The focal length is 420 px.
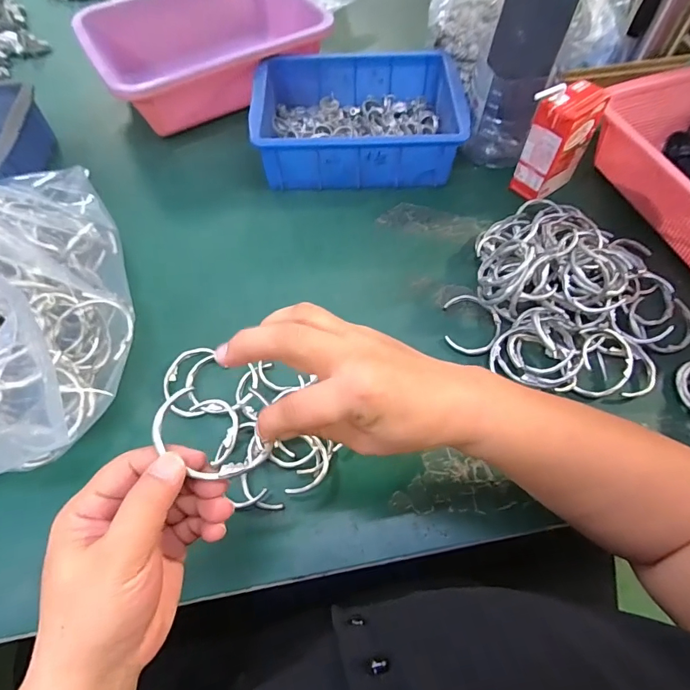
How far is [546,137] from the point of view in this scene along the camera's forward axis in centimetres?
43.9

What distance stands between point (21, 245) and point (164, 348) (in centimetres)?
15.4

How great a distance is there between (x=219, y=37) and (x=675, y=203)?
668mm

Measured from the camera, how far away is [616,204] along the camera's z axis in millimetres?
503

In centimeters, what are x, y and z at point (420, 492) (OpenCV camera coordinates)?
(6.1, 11.9, 34.2)

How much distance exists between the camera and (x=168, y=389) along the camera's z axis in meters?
0.39

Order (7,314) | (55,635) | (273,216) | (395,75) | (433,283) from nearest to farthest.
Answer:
(55,635) < (7,314) < (433,283) < (273,216) < (395,75)

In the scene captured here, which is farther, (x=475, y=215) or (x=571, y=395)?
(x=475, y=215)

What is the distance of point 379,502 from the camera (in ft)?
1.13

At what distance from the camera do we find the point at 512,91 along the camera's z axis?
48.3 centimetres

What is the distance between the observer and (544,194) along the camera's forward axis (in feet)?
1.65

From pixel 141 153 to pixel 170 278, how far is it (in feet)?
0.70

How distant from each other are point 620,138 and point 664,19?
0.22 meters

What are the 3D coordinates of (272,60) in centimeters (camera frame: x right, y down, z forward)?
(-9.1, -35.5, 52.8)

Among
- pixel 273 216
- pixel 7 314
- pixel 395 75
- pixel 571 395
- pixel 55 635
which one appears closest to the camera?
pixel 55 635

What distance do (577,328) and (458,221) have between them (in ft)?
0.58

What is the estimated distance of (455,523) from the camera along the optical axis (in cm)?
33.5

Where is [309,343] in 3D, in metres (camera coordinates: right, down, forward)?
(-0.018, -0.001, 0.218)

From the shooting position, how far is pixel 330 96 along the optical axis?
1.847ft

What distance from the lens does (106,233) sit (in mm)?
426

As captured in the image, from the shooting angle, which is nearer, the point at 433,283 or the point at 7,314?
the point at 7,314

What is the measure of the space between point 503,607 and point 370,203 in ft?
1.38

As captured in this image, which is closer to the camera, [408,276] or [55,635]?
[55,635]
